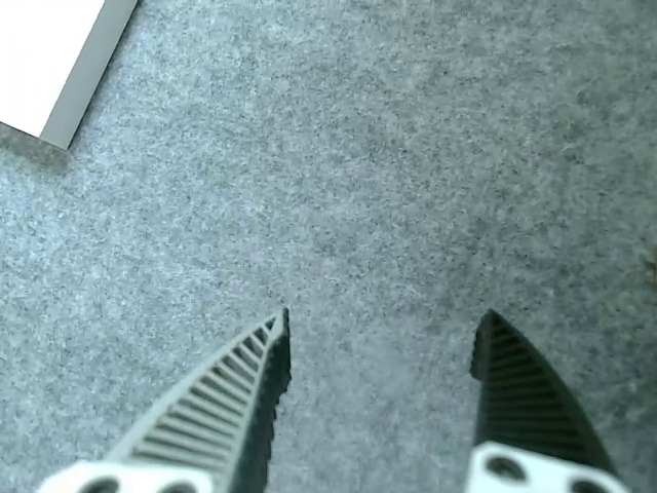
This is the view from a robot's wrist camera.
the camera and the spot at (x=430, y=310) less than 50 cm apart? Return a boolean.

true

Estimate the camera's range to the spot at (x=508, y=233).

21.8 cm

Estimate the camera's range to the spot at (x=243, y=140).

24.7 cm

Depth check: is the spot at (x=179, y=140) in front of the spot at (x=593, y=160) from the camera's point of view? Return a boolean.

false

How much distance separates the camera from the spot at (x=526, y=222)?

21.8 cm

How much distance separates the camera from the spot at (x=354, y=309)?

22.6 cm

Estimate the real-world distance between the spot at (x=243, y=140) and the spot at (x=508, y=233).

14.2 cm

